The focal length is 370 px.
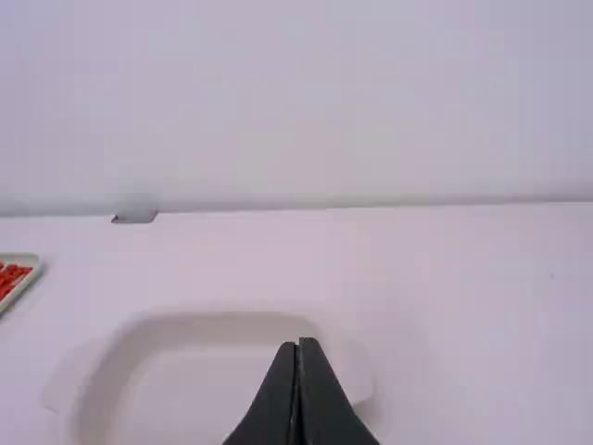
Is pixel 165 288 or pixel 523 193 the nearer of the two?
pixel 165 288

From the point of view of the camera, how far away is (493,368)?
0.324 meters

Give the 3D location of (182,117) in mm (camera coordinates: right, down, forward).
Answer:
(-168, -159, 525)

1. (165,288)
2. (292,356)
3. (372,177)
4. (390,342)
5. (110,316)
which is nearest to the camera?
(292,356)

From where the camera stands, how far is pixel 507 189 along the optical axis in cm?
59.4

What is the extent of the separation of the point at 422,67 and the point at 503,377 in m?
0.399

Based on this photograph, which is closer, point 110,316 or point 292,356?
point 292,356

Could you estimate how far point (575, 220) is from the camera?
0.552 m

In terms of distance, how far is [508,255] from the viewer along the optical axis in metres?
0.474

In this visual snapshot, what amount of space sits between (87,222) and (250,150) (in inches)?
10.80

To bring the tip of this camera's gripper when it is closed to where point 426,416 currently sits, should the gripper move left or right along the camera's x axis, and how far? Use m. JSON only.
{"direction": "right", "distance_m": 0.102}

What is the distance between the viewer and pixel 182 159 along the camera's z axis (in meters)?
0.556

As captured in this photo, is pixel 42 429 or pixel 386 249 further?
pixel 386 249

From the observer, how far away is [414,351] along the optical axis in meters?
0.341

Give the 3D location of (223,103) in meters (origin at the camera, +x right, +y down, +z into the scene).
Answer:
(-0.105, -0.176, 0.517)

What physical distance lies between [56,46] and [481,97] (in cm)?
58.8

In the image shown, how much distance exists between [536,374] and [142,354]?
351 millimetres

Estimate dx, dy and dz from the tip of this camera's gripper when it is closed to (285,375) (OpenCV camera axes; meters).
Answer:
(-0.003, -0.005, -0.023)

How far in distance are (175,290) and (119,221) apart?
211 mm

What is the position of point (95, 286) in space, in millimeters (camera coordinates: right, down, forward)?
(-237, 70, 423)

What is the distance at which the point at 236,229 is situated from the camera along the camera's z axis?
0.534m

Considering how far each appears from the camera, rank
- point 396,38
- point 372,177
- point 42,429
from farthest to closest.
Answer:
point 372,177
point 396,38
point 42,429

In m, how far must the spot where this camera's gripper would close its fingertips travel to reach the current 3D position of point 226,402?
0.234

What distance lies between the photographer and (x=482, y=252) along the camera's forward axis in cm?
47.9

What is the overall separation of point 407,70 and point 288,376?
519 millimetres

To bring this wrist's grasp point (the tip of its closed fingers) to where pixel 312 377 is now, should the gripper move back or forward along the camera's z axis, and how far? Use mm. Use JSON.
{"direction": "back", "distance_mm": 24}

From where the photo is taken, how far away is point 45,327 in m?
0.368
